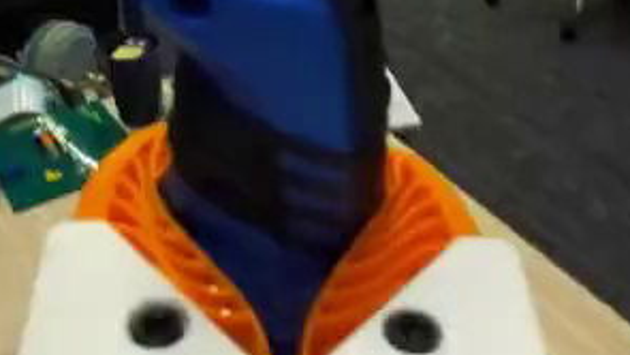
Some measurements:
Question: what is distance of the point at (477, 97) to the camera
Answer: About 244 cm.

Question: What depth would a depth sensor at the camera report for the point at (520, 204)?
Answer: About 205 cm.

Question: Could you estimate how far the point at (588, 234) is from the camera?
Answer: About 196 cm.

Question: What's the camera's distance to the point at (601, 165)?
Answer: About 218 cm.

